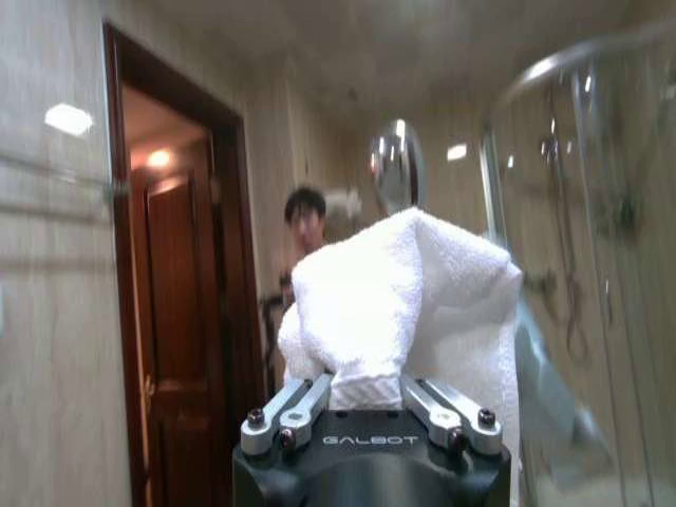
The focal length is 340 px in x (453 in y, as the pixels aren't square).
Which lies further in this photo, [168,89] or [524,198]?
[524,198]

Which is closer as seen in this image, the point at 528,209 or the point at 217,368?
the point at 217,368

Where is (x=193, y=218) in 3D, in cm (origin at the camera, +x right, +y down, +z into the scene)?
(-85.0, -16.5, 189.8)

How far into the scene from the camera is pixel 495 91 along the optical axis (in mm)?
2511

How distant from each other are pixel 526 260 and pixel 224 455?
83.75 inches

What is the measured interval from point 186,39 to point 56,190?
85.2cm

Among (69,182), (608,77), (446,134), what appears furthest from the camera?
(446,134)

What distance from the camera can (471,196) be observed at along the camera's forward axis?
2525mm

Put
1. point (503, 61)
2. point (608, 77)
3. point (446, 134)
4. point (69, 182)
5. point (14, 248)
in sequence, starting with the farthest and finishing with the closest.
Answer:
1. point (446, 134)
2. point (503, 61)
3. point (608, 77)
4. point (69, 182)
5. point (14, 248)

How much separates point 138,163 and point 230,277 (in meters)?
0.87

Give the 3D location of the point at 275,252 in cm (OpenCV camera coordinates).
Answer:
(-38.6, -1.8, 188.0)

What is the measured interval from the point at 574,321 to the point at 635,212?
23.38 inches

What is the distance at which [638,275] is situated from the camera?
1.93 metres

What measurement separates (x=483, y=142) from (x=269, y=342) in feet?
6.37

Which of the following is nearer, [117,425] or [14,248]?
[14,248]

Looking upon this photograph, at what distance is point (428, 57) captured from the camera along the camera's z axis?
2.09m

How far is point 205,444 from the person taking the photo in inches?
71.65

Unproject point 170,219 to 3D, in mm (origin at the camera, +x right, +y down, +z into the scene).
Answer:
(-1010, -165, 1949)

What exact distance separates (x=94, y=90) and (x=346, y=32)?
1196 mm

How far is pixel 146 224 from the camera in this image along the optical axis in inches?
78.98

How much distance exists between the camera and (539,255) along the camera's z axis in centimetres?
233.0

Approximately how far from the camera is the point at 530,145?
7.861 ft

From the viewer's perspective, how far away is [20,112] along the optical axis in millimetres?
945
